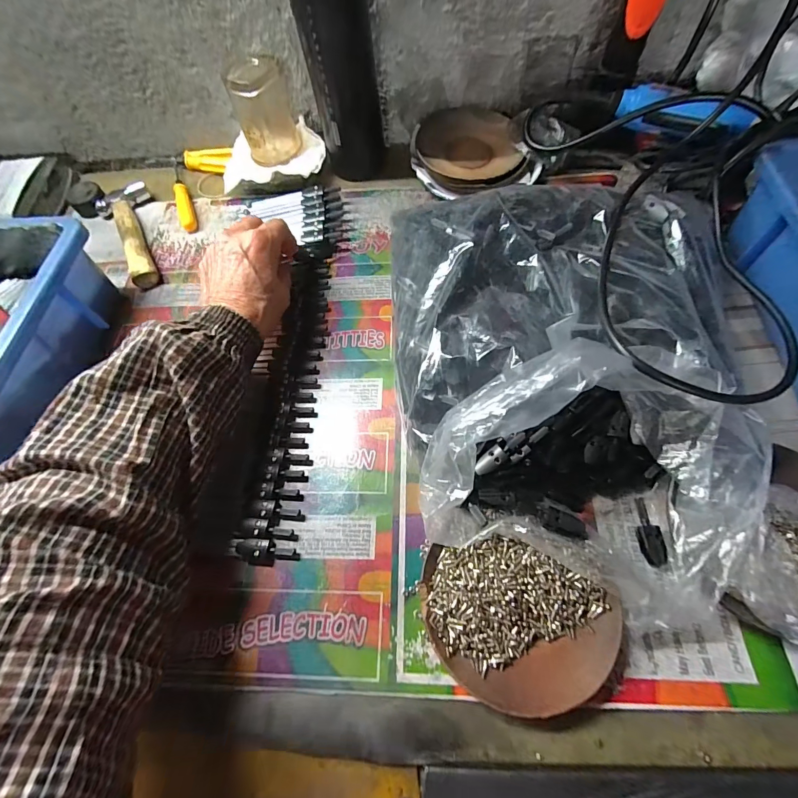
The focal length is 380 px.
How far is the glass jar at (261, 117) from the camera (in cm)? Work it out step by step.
Edge pixels: (245, 54), (285, 164)
Real size parallel to the image plane ≈ 12.7 cm
Size in the image = √((285 − 245)² + (164 − 54)²) = 117 px
Distance = focal length × real size / size in the image = 380 × 12.7 / 117 = 41.2 cm
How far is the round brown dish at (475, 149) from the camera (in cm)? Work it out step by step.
Edge pixels: (416, 151), (524, 151)
Real size parallel to the image plane ≈ 11.8 cm
Size in the image = 524 − 416 = 108 px
Distance = focal length × real size / size in the image = 380 × 11.8 / 108 = 41.5 cm
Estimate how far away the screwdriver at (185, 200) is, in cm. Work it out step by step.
Edge pixels: (173, 161), (192, 234)
Real size parallel to the image plane ≈ 8.8 cm
Size in the image = √((192 − 173)² + (234 − 161)²) = 75 px
Distance = focal length × real size / size in the image = 380 × 8.8 / 75 = 44.6 cm
